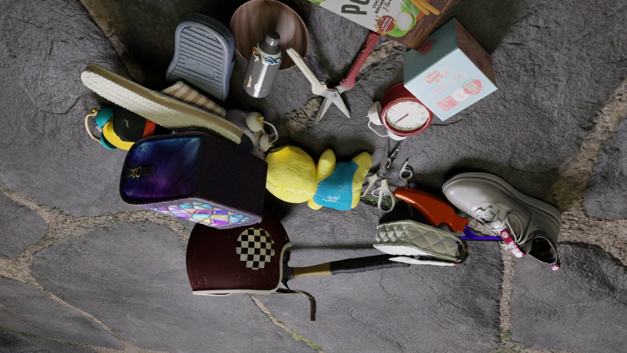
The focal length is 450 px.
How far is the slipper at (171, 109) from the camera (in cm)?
73.6
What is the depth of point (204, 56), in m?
0.64
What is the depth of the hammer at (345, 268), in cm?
110.8
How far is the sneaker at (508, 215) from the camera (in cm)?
85.3
